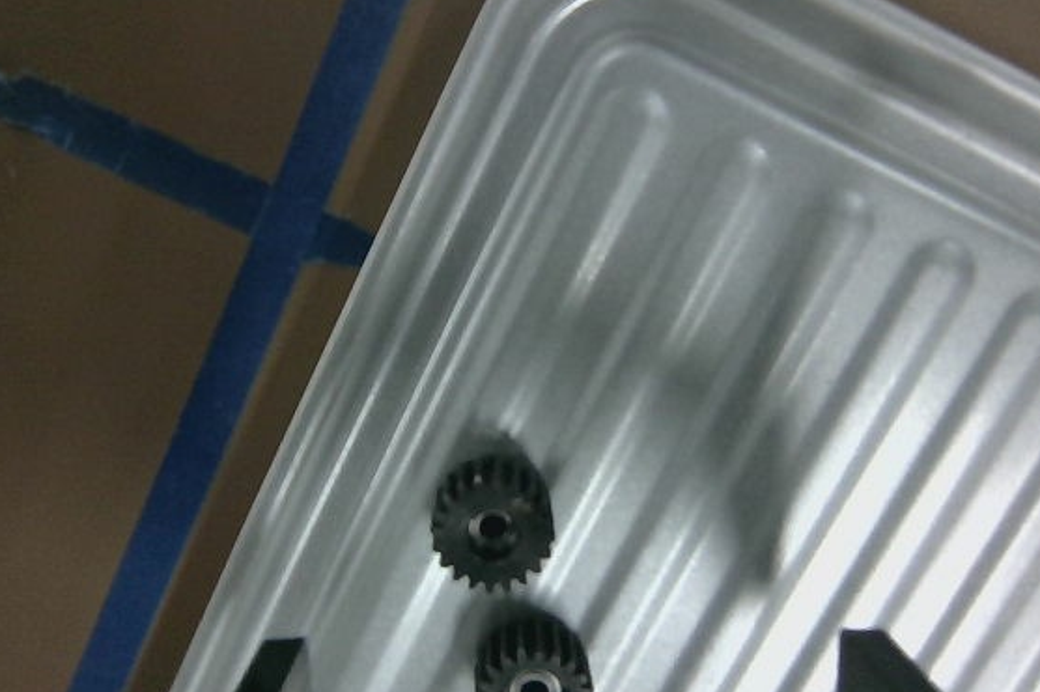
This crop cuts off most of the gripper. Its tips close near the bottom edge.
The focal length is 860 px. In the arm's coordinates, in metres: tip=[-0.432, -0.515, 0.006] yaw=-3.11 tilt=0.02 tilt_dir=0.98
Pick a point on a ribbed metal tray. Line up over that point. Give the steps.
Ribbed metal tray: pixel (734, 239)
Going straight down, the gripper lands at: (569, 659)
Gap right in the image ≈ 0.028 m
Gap up in the image ≈ 0.076 m
Image right, in the arm's axes = (cos(yaw), sin(yaw)) = (cos(-3.11), sin(-3.11)) = (-1.000, -0.032)
Image up, in the arm's axes = (-sin(yaw), cos(yaw)) = (0.032, -1.000)
Move = gap right × image right + gap up × image up = 0.028 × (-1.000, -0.032) + 0.076 × (0.032, -1.000) = (-0.026, -0.077) m
New position = tip + move = (-0.432, -0.515) + (-0.026, -0.077) = (-0.458, -0.592) m
Distance to move = √((-0.026)² + (-0.077)²) = 0.081 m
Lined up to begin with (within 0.02 m)? 0.081 ≥ 0.02, so no
